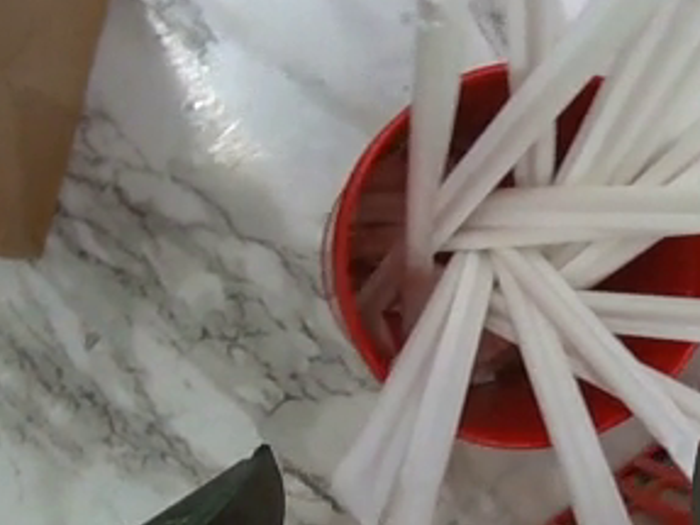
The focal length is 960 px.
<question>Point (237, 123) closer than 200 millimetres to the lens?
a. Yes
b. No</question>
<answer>b.</answer>
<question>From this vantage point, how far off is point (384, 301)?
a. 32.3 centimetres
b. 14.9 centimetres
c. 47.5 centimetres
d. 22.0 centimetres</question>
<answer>a.</answer>
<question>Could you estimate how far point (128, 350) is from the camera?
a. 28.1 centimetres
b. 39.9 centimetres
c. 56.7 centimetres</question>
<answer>b.</answer>
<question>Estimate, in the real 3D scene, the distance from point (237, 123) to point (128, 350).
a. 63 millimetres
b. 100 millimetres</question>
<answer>b.</answer>
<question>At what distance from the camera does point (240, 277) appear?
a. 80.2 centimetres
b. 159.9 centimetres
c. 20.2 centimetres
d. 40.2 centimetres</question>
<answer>d.</answer>
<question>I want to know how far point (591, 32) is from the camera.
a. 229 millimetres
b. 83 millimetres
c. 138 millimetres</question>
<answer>a.</answer>
